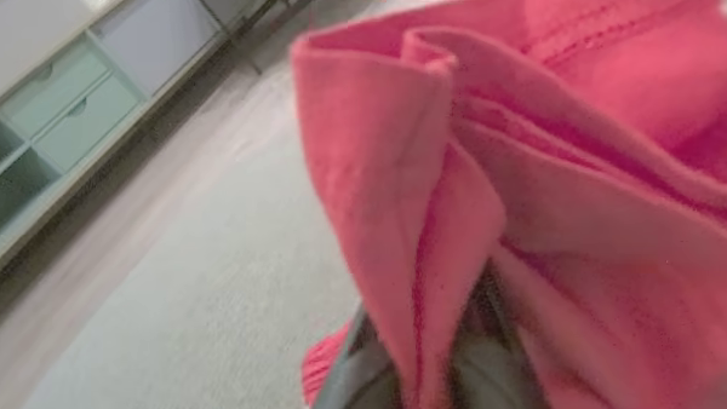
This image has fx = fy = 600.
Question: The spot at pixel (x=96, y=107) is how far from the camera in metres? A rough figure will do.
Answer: Estimated at 2.3 meters.

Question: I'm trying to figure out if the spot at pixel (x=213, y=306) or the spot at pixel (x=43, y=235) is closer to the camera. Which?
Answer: The spot at pixel (x=213, y=306) is the nearer one.

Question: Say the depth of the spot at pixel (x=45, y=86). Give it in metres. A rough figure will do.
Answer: Roughly 2.1 meters.

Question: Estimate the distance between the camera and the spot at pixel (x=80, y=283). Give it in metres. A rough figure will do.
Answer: About 1.8 meters.

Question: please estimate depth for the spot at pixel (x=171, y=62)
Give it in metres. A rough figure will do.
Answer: I'd say 2.5 meters.

